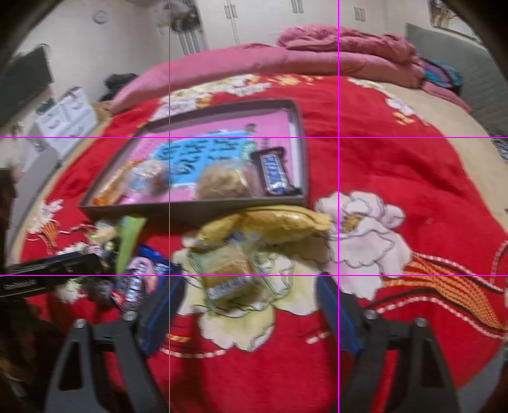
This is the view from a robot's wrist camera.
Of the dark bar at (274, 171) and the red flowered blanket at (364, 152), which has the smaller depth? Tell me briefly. The dark bar, it seems.
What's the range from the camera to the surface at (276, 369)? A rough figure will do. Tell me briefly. The depth is 10 cm.
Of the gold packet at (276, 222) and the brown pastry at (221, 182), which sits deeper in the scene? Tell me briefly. The brown pastry, it's more distant.
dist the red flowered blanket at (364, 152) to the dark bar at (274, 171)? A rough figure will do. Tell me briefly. 13 cm
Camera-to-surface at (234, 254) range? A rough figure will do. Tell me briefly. Roughly 13 cm.
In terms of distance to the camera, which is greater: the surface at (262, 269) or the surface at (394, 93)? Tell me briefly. The surface at (394, 93) is the farther one.
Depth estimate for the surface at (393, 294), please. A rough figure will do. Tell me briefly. Approximately 11 cm.
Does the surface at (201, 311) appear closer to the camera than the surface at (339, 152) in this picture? yes
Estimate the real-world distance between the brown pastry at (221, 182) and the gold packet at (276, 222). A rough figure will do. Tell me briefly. ~7 cm
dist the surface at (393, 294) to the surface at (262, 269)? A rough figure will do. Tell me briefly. They're about 10 cm apart.
